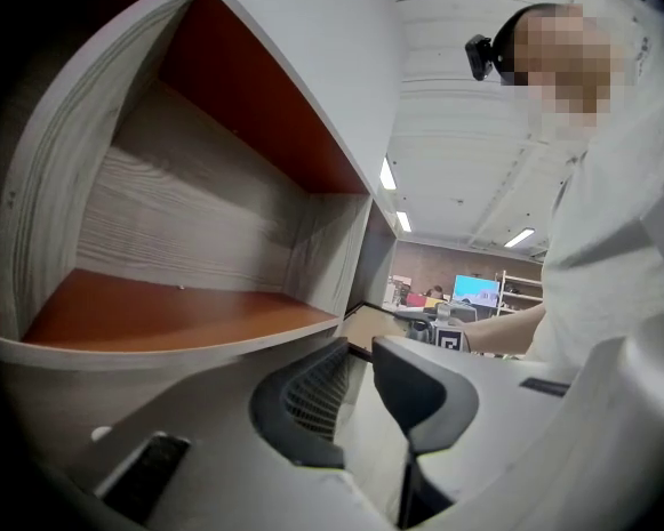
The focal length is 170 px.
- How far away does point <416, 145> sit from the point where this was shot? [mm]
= 1761
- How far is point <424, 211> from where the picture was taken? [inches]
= 137.3
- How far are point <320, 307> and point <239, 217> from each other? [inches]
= 7.3
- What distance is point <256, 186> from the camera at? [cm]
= 23.7
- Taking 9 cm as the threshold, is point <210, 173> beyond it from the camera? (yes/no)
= Yes.
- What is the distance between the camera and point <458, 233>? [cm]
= 395.0
